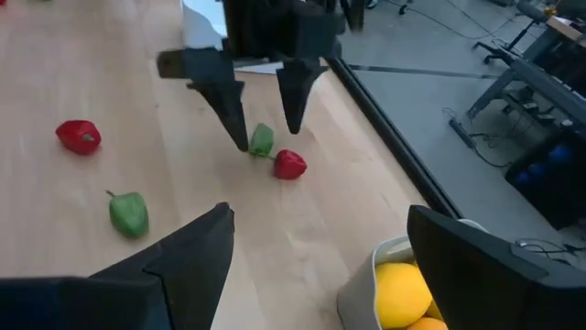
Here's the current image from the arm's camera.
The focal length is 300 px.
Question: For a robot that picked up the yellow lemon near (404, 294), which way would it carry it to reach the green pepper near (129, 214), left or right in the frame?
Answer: Left

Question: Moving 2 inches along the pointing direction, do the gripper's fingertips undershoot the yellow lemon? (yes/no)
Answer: Yes

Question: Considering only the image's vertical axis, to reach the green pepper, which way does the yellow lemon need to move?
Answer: Up

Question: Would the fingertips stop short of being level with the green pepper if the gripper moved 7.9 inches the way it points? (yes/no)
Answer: No

